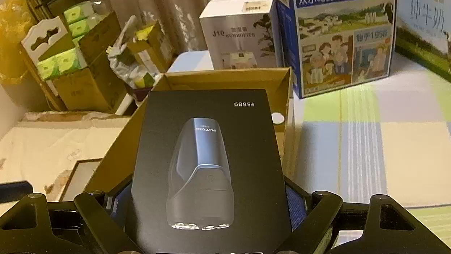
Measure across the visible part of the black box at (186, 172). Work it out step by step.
Actual size ~ 6.9 cm
Edge pixels: (133, 174), (281, 169)
Apparent size = sqrt((281 - 133)**2 + (174 - 169)**2) = 148 px
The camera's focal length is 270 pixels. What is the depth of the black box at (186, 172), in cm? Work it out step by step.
Distance from the camera = focal length * actual size / apparent size = 270 * 6.9 / 148 = 12.6 cm
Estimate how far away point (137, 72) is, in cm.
115.0
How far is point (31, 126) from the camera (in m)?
1.300
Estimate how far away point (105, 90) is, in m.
1.186
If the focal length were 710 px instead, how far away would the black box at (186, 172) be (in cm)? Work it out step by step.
Distance from the camera = focal length * actual size / apparent size = 710 * 6.9 / 148 = 33.1 cm
